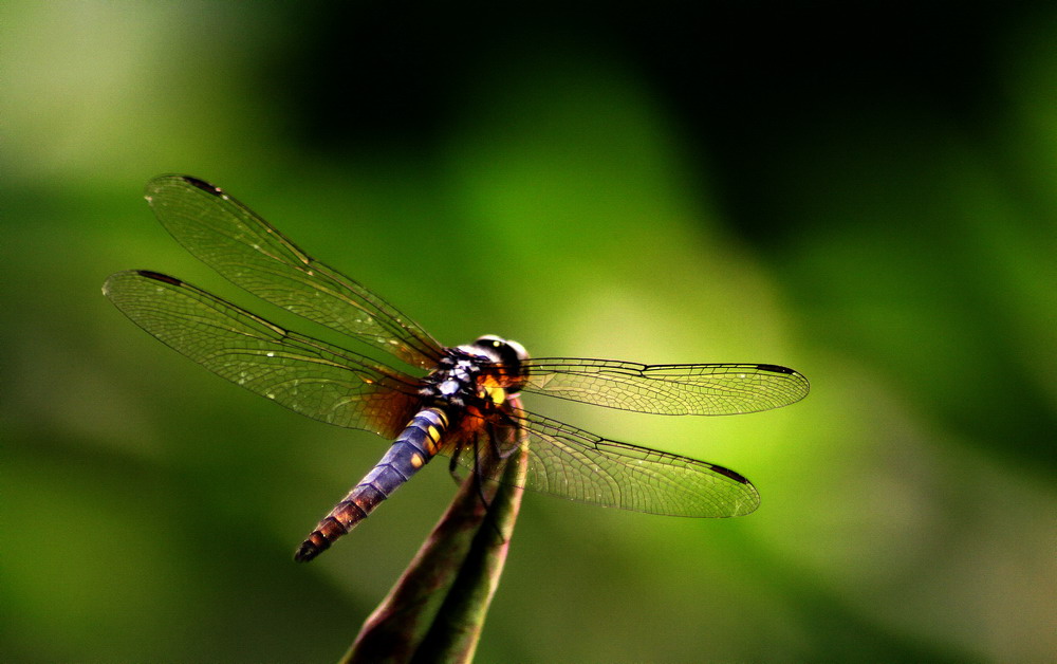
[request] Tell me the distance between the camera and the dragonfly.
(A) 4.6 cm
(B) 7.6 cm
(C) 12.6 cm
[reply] (B)
